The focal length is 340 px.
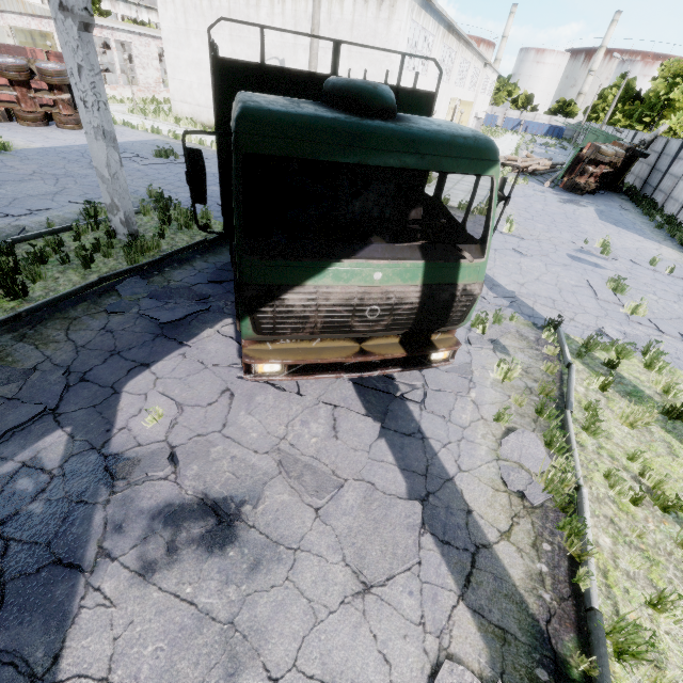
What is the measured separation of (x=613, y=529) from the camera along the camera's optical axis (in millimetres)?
4238

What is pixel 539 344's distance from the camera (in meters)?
7.41

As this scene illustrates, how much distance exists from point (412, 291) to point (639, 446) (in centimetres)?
475

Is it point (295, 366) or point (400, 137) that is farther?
point (295, 366)

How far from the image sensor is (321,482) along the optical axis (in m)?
4.17

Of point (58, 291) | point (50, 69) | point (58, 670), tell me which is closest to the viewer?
point (58, 670)

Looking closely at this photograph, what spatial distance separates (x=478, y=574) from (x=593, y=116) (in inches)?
3299

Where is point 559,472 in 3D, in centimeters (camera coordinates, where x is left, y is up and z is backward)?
(-281, -169, -440)

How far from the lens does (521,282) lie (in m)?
9.95

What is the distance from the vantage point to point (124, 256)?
26.7 feet

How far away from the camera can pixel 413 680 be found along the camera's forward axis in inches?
115

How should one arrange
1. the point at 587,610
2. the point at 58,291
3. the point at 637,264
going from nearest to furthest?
1. the point at 587,610
2. the point at 58,291
3. the point at 637,264

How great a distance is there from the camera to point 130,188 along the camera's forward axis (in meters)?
12.1

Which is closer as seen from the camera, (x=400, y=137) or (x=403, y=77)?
(x=400, y=137)

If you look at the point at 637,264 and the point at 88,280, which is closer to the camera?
the point at 88,280

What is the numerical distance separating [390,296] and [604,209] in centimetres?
2285

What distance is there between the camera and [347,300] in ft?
12.2

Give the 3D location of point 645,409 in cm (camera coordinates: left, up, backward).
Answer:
(-500, -112, -562)

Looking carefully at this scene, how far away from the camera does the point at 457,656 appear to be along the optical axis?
308cm

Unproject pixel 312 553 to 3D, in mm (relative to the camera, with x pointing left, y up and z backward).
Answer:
(309, -2233, -3600)

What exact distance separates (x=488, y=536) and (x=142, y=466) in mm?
4145

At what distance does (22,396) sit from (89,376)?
77 cm

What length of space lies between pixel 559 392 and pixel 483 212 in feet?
37.5
